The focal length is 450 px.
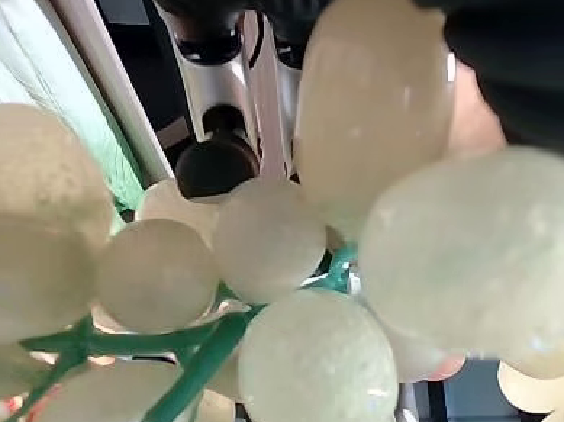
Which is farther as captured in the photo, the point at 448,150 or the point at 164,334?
the point at 164,334

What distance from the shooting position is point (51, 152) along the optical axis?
8.7 cm

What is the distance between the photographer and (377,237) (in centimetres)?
7.1

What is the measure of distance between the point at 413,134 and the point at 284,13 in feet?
0.08

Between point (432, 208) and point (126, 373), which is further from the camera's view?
point (126, 373)

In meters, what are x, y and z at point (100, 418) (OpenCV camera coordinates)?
(-0.033, 0.038, 0.082)

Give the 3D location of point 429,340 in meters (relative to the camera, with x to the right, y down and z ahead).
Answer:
(0.023, 0.020, 0.066)

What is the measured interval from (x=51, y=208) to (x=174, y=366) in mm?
36

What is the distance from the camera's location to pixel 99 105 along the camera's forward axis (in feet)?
1.71

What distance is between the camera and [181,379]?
0.08 meters

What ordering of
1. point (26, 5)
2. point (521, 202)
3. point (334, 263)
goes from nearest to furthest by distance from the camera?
point (521, 202) → point (334, 263) → point (26, 5)

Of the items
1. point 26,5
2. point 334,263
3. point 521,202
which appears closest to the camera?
point 521,202

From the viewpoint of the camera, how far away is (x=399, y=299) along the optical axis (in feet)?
0.22

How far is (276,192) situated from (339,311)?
2.5 centimetres

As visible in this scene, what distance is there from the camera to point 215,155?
113mm

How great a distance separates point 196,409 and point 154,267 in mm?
30

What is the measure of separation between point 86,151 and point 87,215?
0.039ft

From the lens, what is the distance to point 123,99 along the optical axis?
53.7 centimetres

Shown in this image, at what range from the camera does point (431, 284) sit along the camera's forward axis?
0.06m

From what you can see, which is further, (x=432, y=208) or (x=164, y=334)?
(x=164, y=334)

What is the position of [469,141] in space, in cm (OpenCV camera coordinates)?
(2.6, -1.0, 6.4)

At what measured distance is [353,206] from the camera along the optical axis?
0.08 metres

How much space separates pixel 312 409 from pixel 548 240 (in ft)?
0.14
